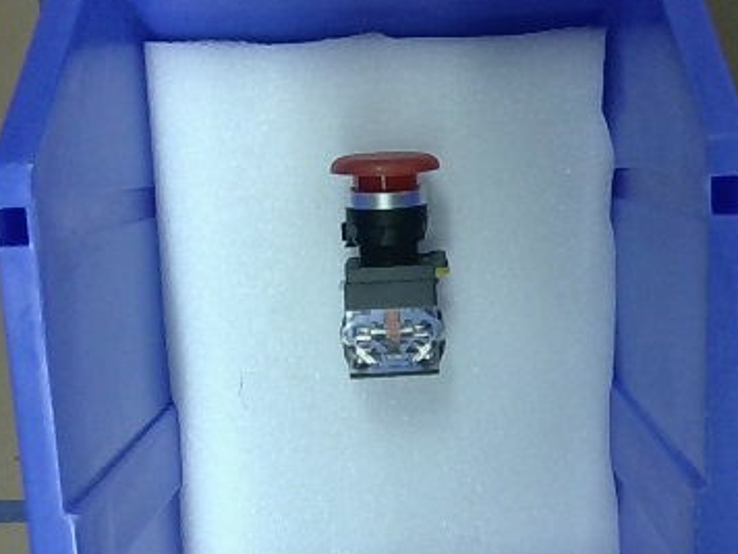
Prompt: Report the depth value at the point at (378, 303). [cm] A rough figure will do.
Response: 34

Prompt: How far does the point at (150, 144) sit from the point at (446, 9)? [cm] A rough figure will do.
Response: 12

Prompt: Is the point at (150, 144) less than 50 cm from the camera? Reply YES or NO.
Response: YES

